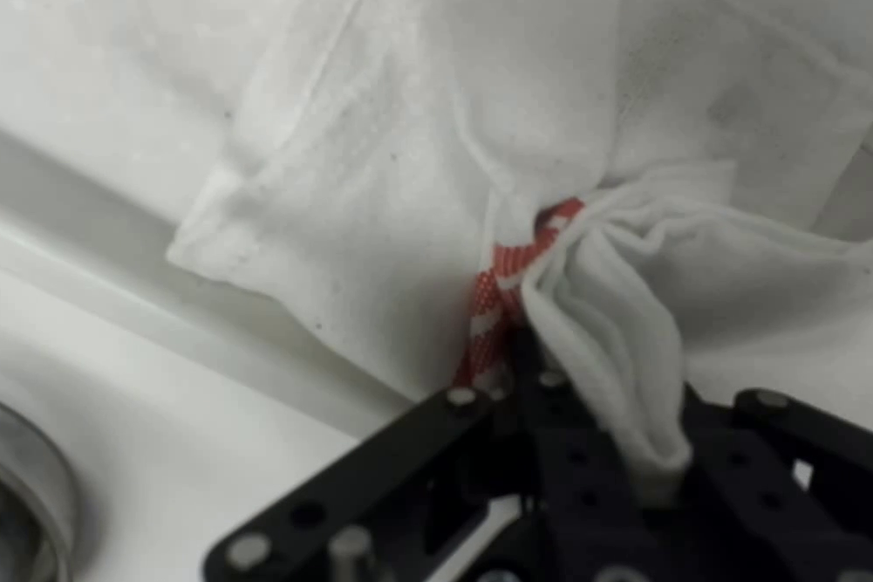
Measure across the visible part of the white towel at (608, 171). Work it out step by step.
Actual size ≈ 15.8 cm
Edge pixels: (287, 19), (842, 283)
Apparent size = √((842 − 287)² + (283 − 19)²) = 615 px
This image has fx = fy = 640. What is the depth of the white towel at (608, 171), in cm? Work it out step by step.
Distance = focal length × actual size ÷ apparent size = 640 × 15.8 ÷ 615 = 16.4 cm
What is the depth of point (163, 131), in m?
0.15
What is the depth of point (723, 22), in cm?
15.5
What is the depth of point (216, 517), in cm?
20.3
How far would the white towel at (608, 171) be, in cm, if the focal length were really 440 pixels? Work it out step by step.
Distance = focal length × actual size ÷ apparent size = 440 × 15.8 ÷ 615 = 11.3 cm
